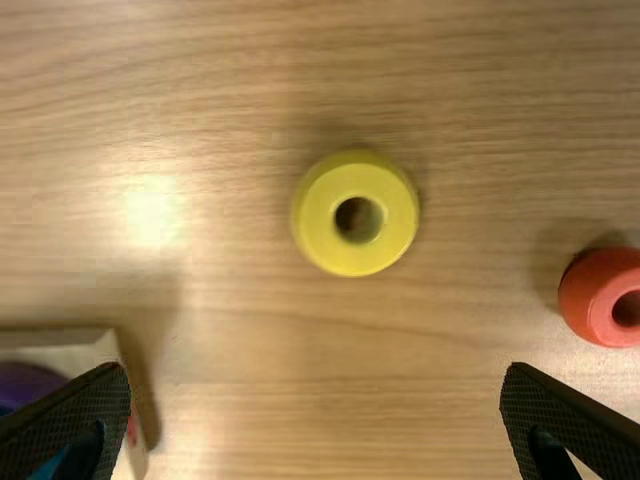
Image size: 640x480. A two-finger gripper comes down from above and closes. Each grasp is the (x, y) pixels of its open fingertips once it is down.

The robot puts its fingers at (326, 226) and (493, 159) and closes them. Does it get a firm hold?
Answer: No

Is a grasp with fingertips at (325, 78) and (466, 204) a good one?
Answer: No

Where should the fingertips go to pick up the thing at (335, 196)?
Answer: [[273, 238], [436, 173]]

